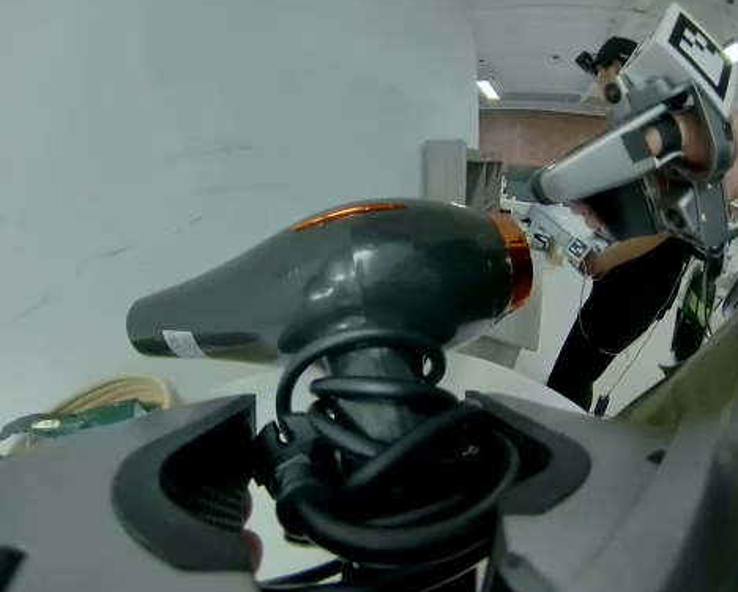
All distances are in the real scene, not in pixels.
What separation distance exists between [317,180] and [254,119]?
0.155m

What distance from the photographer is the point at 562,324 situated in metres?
1.636

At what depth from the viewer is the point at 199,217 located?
0.261m

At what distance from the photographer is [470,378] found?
25.4cm

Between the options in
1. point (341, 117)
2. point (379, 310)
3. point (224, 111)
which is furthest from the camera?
point (341, 117)

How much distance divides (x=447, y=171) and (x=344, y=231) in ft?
2.266

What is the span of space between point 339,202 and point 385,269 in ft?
1.342

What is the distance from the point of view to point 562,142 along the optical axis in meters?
3.369

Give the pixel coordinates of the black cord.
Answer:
[385, 450]

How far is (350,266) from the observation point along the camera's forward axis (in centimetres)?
9.9

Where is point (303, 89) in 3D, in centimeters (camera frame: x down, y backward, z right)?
(-34.7, -30.9, -10.7)

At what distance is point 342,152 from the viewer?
16.76 inches

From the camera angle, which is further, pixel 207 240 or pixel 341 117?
pixel 341 117

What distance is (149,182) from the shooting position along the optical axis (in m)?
0.197

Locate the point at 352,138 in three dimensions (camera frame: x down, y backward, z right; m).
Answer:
(-0.327, -0.433, -0.032)

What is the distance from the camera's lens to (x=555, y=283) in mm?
2184

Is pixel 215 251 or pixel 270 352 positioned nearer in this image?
pixel 270 352
